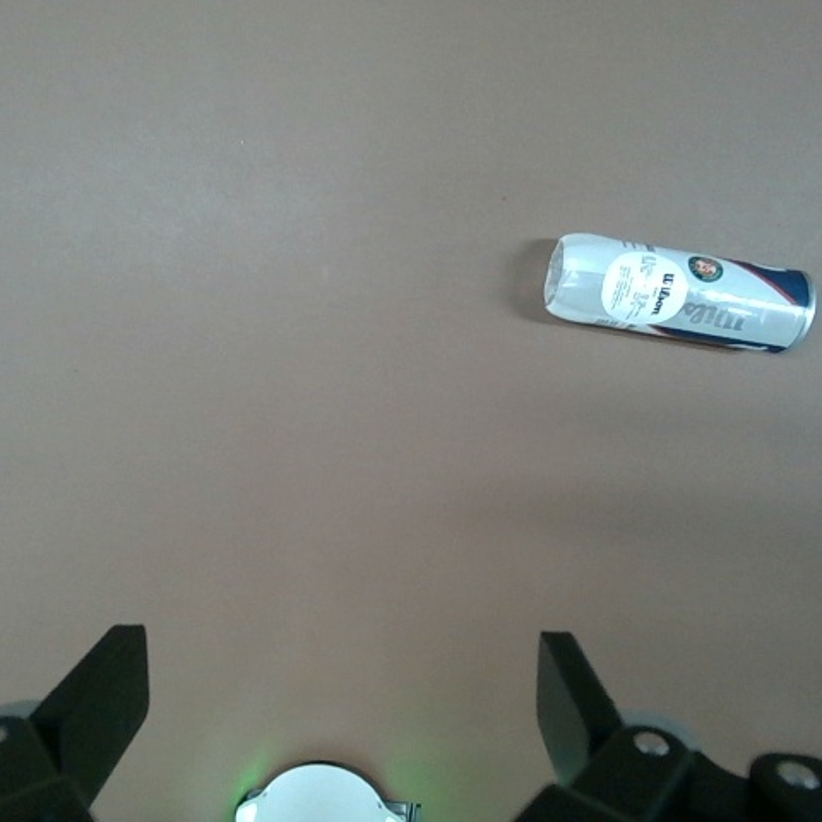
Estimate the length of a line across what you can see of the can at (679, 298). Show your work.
True span ≈ 6.9 cm
Edge pixels: (673, 336), (687, 253)
Apparent span = sqrt((687 - 673)^2 + (336 - 253)^2) = 84 px
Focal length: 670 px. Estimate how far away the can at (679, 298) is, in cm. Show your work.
Depth = focal length * true span / apparent span = 670 * 6.9 / 84 = 55.0 cm
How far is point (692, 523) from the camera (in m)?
0.659
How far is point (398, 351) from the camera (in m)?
0.637
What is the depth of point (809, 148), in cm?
59.0
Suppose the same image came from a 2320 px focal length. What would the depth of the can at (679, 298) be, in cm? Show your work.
Depth = focal length * true span / apparent span = 2320 * 6.9 / 84 = 190.6 cm
